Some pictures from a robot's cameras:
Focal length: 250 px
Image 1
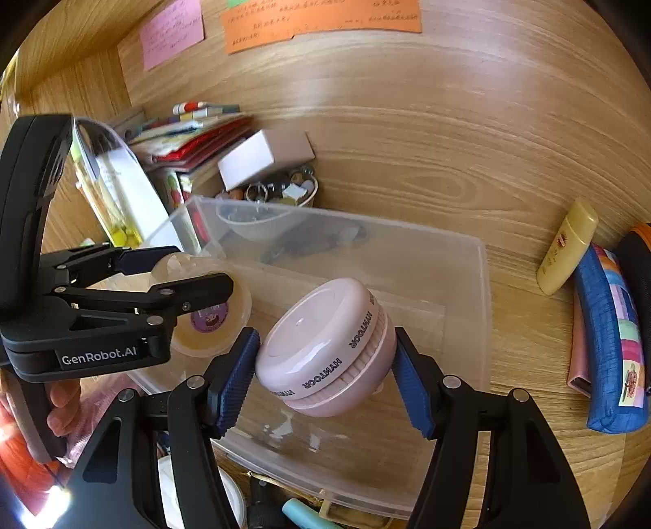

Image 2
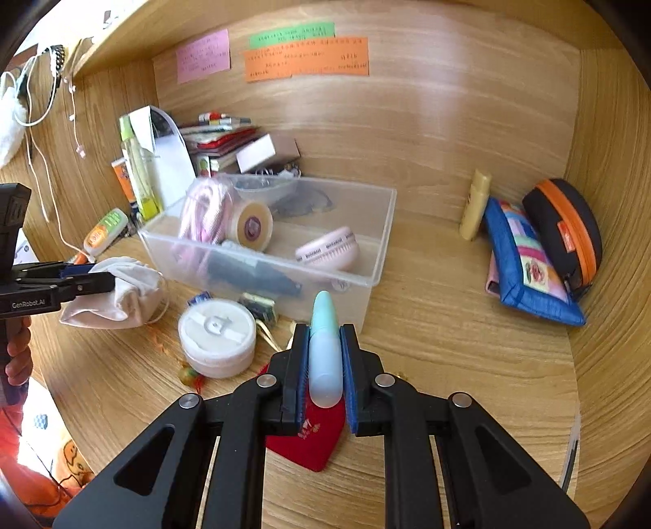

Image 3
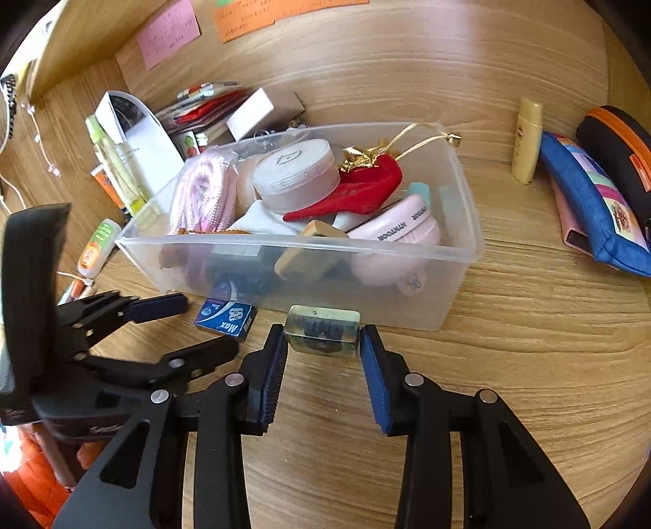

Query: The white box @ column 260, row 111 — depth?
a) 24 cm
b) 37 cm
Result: a) 24 cm
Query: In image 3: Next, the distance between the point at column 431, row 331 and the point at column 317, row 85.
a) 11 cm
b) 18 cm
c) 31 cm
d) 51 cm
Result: c) 31 cm
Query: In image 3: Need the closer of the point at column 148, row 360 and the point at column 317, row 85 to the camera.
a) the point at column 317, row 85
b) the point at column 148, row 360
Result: b) the point at column 148, row 360
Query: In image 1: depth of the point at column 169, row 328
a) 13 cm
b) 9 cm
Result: b) 9 cm
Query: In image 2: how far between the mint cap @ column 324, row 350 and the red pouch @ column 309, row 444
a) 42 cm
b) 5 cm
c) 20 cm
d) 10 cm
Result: d) 10 cm
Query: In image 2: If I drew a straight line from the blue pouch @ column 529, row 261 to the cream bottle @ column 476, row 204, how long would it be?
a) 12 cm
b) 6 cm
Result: a) 12 cm
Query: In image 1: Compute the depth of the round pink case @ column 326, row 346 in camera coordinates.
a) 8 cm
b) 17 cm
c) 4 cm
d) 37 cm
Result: a) 8 cm
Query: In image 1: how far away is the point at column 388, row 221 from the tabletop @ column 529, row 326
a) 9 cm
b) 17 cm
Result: b) 17 cm
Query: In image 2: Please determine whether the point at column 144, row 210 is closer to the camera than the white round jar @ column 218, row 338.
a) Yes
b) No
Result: b) No
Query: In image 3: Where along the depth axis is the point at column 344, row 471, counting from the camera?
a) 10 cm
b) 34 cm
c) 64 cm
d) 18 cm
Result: a) 10 cm
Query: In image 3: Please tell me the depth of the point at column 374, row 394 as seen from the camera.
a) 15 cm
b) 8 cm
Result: b) 8 cm
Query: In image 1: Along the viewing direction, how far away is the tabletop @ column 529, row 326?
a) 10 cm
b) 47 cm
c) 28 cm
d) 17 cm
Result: d) 17 cm
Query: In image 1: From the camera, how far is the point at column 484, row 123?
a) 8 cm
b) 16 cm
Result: b) 16 cm
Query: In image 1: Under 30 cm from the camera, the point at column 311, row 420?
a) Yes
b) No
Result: a) Yes
